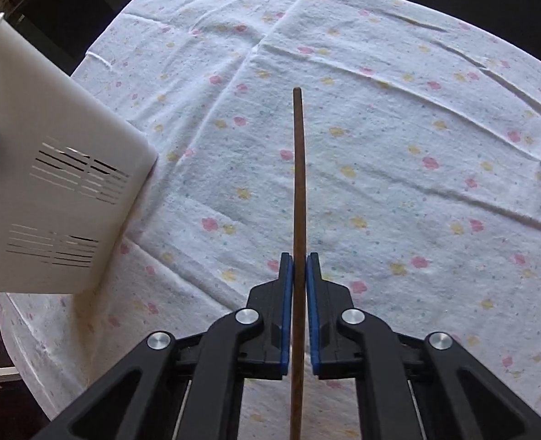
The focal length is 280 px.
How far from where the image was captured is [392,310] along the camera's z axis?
0.143 metres

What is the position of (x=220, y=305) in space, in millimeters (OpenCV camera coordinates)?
(-32, 54, 170)

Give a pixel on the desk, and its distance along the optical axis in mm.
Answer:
(438, 132), 150 mm

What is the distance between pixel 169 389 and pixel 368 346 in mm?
56

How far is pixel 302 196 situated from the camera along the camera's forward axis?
0.132m

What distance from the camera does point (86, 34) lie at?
800 millimetres

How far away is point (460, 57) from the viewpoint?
15.1 centimetres

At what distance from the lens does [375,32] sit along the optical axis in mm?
172

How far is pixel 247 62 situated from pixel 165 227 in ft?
0.453

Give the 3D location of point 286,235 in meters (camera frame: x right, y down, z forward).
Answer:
(0.009, 0.009, 0.166)

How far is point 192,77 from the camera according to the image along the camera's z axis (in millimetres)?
206

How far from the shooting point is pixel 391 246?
0.149m

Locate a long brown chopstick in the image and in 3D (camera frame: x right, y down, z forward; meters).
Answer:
(298, 187), at (0.014, -0.016, 0.134)

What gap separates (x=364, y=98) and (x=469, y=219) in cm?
10.3

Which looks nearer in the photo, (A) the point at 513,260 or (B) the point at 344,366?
(B) the point at 344,366

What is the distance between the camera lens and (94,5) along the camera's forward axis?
60.7cm

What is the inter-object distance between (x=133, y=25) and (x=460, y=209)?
1.260 feet

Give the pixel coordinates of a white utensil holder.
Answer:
[31,187]

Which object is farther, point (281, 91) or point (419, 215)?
point (281, 91)

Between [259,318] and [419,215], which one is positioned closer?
[259,318]
